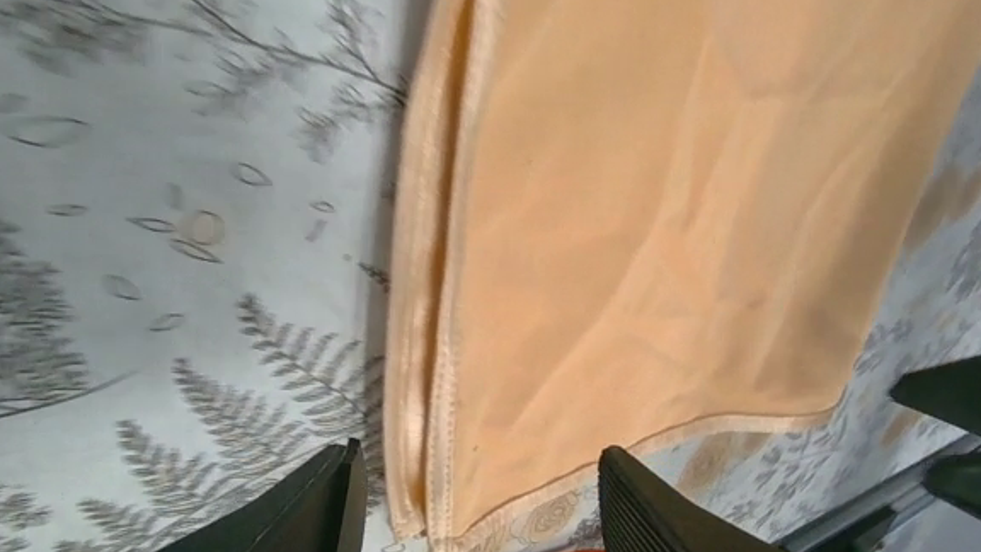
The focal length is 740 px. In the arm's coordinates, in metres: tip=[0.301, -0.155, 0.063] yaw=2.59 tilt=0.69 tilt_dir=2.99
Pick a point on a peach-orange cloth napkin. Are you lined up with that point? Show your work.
Peach-orange cloth napkin: at (682, 106)
Going straight down, the gripper lands at: (351, 338)
Offset right in the image ≈ 0.110 m
Offset up in the image ≈ 0.039 m
Image right, in the arm's axes = (cos(yaw), sin(yaw)) = (cos(2.59), sin(2.59)) = (-0.852, 0.524)
Image up, in the arm's axes = (-sin(yaw), cos(yaw)) = (-0.524, -0.852)
Move = offset right * image right + offset up * image up = 0.110 * (-0.852, 0.524) + 0.039 * (-0.524, -0.852) = (-0.114, 0.024) m
Target = tip + move = (0.301, -0.155) + (-0.114, 0.024) = (0.187, -0.131) m
Distance to move = sqrt((-0.114)^2 + 0.024^2) = 0.116 m
Lined up (within 0.02 m)? 0.116 >= 0.02, so no
